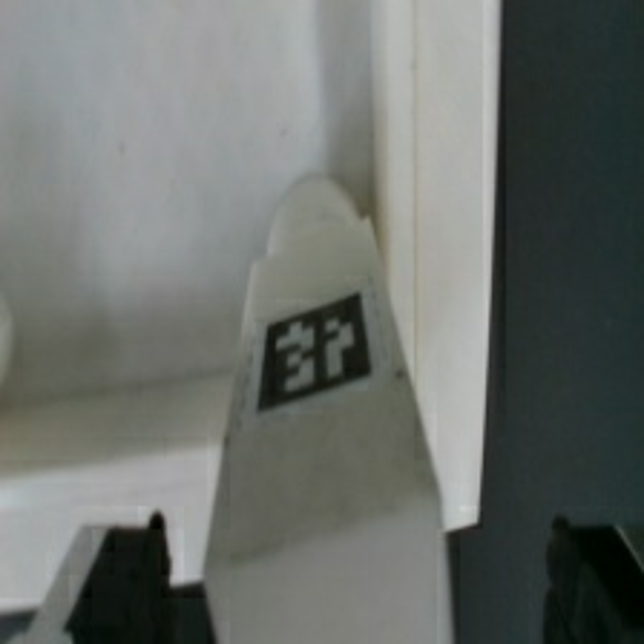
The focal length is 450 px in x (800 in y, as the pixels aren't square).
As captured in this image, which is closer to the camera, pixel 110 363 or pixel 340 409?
pixel 340 409

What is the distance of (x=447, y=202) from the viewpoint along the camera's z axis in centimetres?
12.0

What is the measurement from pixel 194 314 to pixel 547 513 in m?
0.143

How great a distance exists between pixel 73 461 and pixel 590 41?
0.172 m

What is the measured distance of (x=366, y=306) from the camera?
0.302 ft

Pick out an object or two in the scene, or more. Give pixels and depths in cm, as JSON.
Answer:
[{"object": "tagged leg", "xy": [323, 375], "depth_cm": 8.0}]

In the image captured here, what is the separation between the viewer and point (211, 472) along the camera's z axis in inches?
5.29

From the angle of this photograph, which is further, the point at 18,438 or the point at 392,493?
the point at 18,438

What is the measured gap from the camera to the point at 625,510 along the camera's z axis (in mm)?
185

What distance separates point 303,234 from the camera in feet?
0.393

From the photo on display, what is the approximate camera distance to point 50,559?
13.5 cm

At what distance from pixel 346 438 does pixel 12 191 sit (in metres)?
0.123

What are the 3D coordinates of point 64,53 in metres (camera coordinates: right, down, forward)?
(-0.075, -0.042, 0.130)

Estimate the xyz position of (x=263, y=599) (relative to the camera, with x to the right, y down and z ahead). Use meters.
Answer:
(-0.009, 0.022, 0.062)

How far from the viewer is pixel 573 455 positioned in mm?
178

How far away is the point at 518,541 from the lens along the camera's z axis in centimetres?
18.5

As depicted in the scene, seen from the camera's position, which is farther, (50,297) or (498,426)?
(498,426)

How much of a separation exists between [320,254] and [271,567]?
0.057 m
